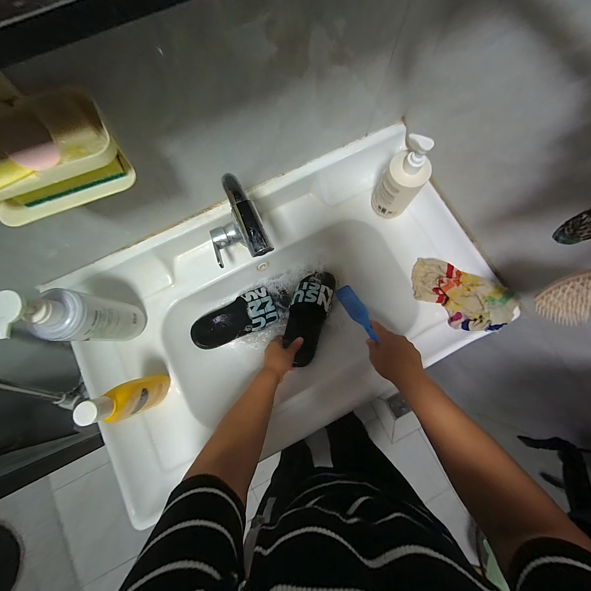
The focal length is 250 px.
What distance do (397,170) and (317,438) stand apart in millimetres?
1185

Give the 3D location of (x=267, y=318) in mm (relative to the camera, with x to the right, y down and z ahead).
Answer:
(-69, 57, 617)

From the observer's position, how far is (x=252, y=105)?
1.213 ft

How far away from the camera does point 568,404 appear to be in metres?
0.52

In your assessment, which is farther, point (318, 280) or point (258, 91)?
point (318, 280)

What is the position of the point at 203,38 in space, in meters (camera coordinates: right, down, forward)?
(-0.106, -0.294, 0.292)

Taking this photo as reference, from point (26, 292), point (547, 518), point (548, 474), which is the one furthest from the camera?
point (548, 474)

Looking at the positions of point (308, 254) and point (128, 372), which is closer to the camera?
point (128, 372)

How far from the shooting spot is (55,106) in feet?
0.77

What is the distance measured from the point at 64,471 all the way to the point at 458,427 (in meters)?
1.84

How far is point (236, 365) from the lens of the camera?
61.1 cm

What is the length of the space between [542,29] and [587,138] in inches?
5.73

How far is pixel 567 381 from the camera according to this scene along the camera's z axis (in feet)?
1.65

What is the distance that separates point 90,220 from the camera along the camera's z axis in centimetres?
41.6

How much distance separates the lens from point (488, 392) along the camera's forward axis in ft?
2.40

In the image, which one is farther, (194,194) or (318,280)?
(318,280)

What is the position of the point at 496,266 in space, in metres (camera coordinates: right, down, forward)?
(0.409, -0.058, 0.517)

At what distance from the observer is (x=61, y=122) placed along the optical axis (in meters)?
0.23

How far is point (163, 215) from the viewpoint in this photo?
47.9 centimetres

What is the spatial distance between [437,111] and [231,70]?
38.6cm

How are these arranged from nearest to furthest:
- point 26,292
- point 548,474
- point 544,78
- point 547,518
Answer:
1. point 547,518
2. point 544,78
3. point 26,292
4. point 548,474

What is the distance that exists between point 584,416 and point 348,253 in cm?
56.7

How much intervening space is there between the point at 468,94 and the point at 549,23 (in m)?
0.12
